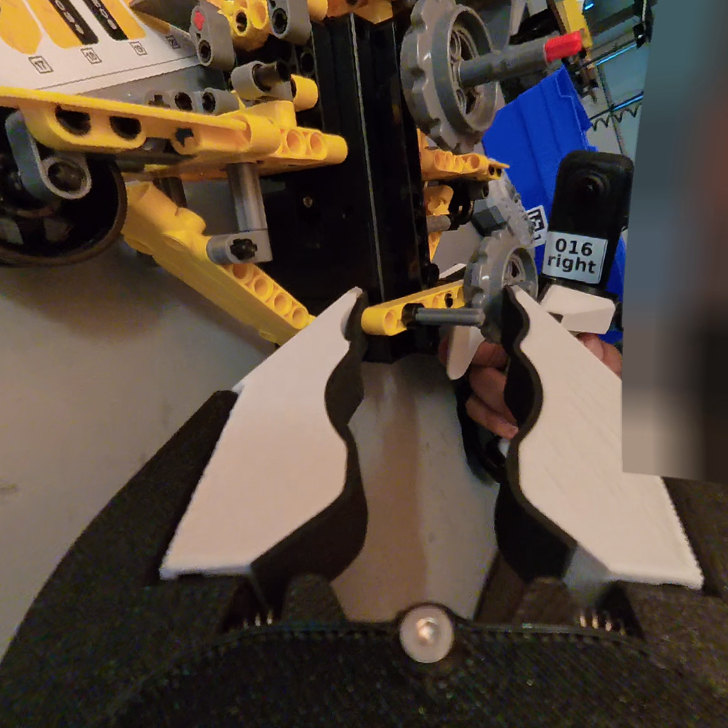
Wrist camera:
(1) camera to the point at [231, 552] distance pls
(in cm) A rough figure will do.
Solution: 7 centimeters
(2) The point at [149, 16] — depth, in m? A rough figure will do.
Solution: 0.18 meters
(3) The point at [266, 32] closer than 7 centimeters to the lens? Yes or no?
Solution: no
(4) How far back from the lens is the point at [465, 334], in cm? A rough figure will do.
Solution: 22 centimeters
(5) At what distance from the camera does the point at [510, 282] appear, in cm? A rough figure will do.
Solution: 14 centimeters
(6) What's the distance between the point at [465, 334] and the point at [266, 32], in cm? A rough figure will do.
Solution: 14 centimeters
